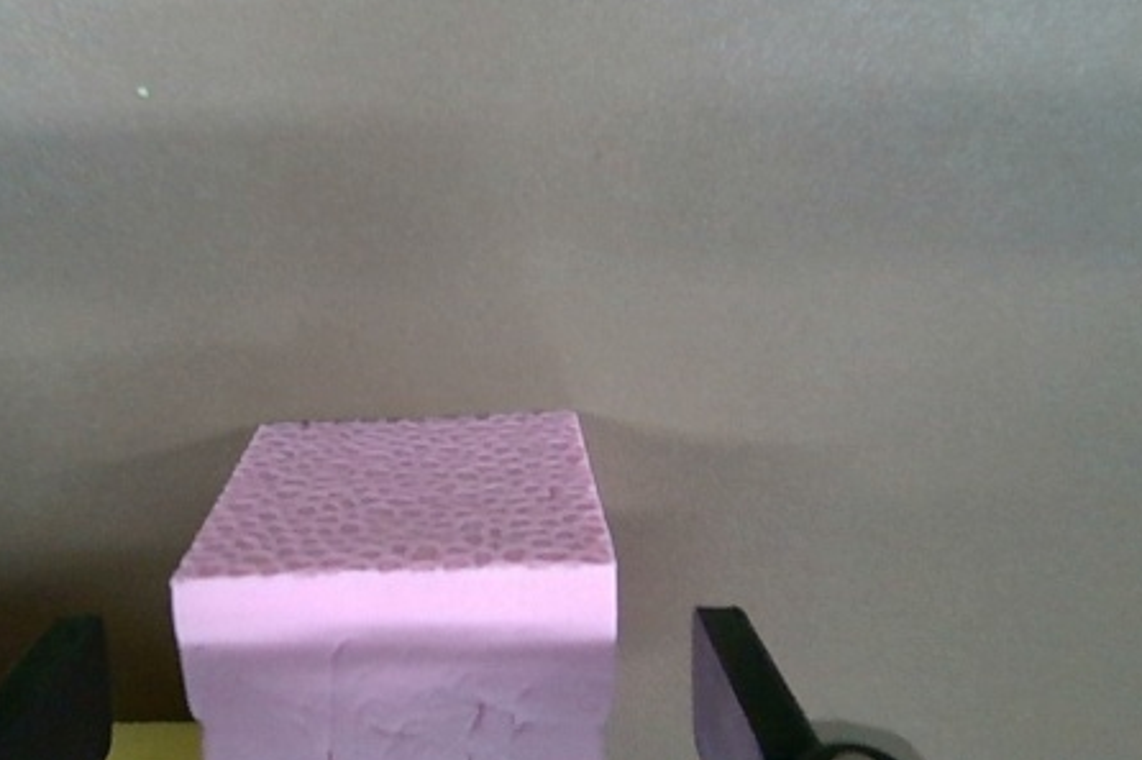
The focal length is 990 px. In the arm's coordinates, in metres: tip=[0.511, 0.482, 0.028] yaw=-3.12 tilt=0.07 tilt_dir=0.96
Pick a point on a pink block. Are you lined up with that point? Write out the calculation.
Pink block: at (403, 638)
Going straight down, the gripper lands at: (402, 628)
Offset right in the image: about 0.004 m
Offset up in the image: about 0.021 m
Image right, in the arm's axes = (cos(yaw), sin(yaw)) = (cos(-3.12), sin(-3.12)) = (-1.000, -0.022)
Image up, in the arm's axes = (-sin(yaw), cos(yaw)) = (0.022, -1.000)
Move = offset right * image right + offset up * image up = 0.004 * (-1.000, -0.022) + 0.021 * (0.022, -1.000) = (-0.004, -0.021) m
Target = tip + move = (0.511, 0.482) + (-0.004, -0.021) = (0.507, 0.461) m
Length of the move = sqrt((-0.004)^2 + (-0.021)^2) = 0.021 m
Lined up (within 0.02 m)? 0.021 >= 0.02, so no
